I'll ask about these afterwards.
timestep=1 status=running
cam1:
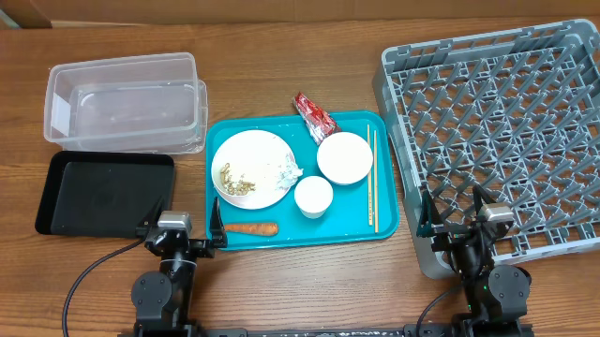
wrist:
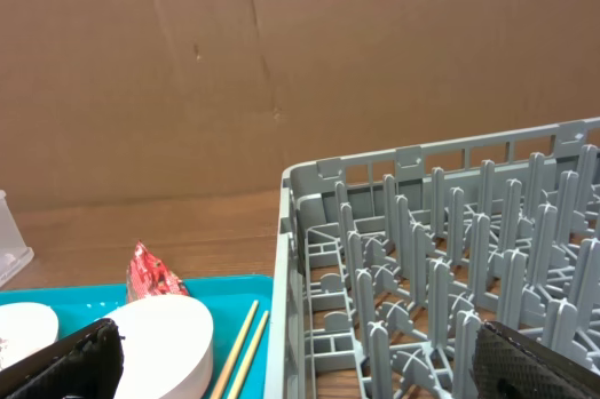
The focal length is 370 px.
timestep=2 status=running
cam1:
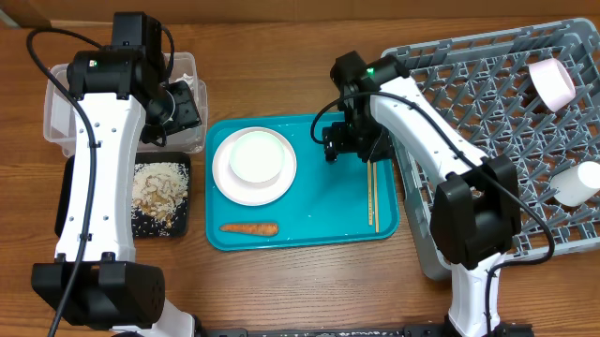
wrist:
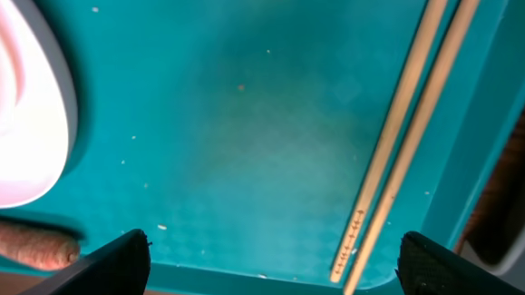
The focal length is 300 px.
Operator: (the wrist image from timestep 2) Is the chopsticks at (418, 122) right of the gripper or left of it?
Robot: right
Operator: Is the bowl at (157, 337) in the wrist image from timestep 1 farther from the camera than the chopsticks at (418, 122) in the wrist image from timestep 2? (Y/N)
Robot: Y
